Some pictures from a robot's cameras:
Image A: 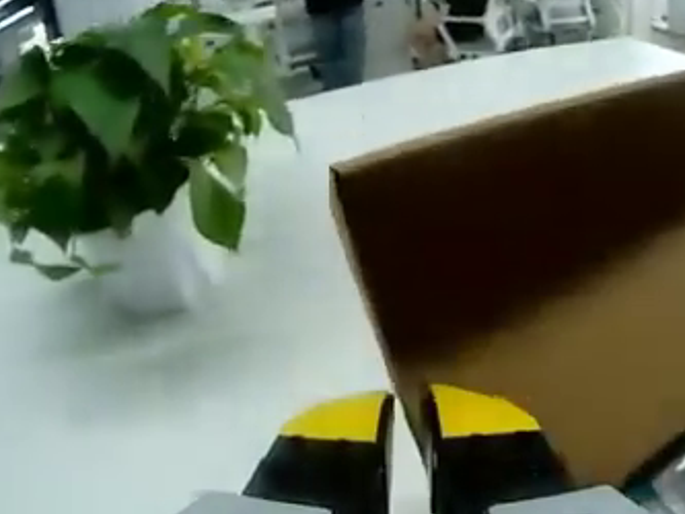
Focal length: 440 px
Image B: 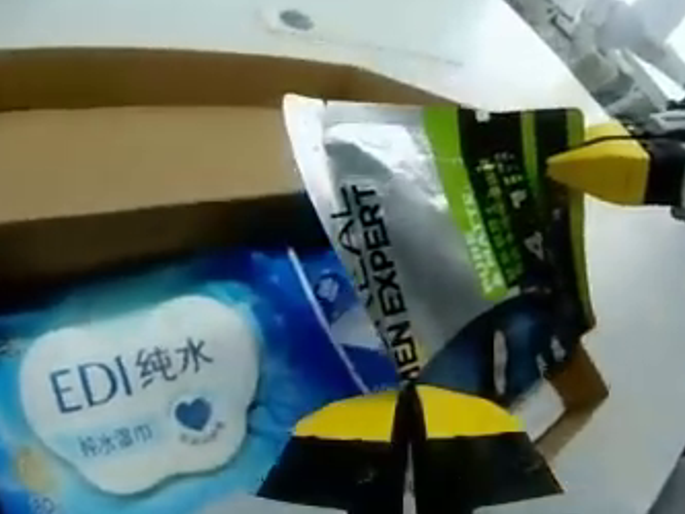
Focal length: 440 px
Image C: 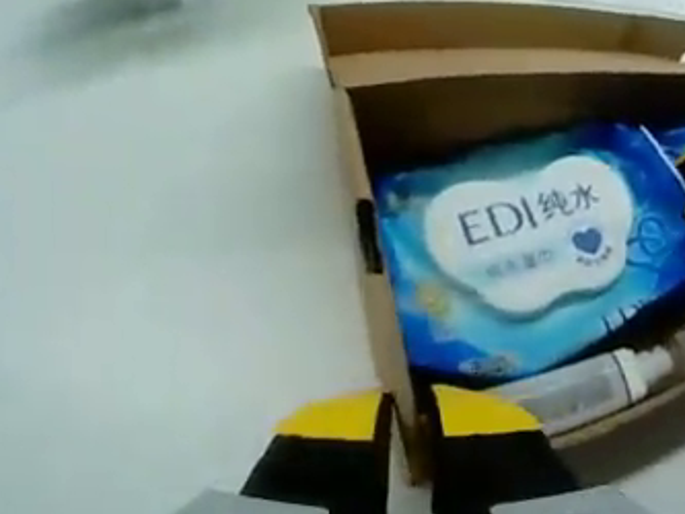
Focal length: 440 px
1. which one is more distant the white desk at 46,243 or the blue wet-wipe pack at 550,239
white desk
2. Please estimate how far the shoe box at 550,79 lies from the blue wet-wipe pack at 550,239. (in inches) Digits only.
3.1
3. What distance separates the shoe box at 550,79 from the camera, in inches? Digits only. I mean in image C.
7.1
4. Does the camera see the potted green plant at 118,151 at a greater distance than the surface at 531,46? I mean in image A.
Nope.
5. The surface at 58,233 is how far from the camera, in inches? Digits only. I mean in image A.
11.4
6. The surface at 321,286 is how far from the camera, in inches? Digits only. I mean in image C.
9.0
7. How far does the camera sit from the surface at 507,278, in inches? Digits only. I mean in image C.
7.3
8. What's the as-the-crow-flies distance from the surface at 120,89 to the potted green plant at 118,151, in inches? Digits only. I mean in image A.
2.0
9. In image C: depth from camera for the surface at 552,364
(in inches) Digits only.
6.7
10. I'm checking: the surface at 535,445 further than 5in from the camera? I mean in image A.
Nope.
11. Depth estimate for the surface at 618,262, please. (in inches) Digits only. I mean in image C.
7.0
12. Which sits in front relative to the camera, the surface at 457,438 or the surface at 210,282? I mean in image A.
surface at 457,438
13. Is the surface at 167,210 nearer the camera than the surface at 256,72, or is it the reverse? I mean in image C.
surface at 167,210
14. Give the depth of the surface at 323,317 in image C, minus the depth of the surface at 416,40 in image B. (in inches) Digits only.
-12.2
